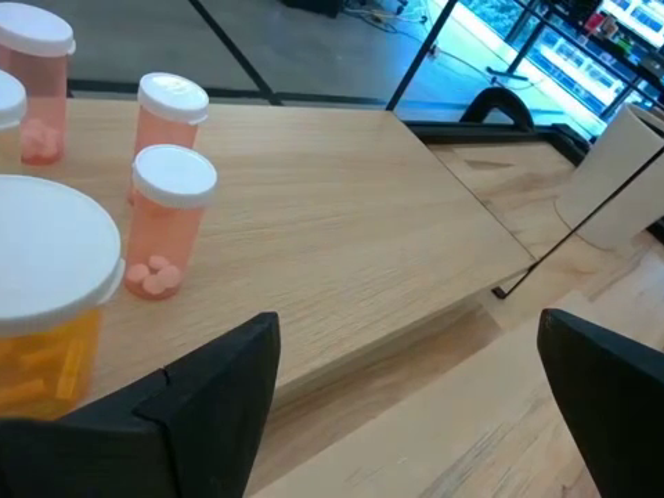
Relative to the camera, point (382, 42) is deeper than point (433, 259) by 3.2 m.
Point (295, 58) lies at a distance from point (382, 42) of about 1.2 m.
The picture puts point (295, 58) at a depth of 2.6 m.
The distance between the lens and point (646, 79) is 3.0 m.
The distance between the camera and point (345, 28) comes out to 3.3 m.
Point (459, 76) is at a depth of 3.4 m.
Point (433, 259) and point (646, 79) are 3.6 m apart.
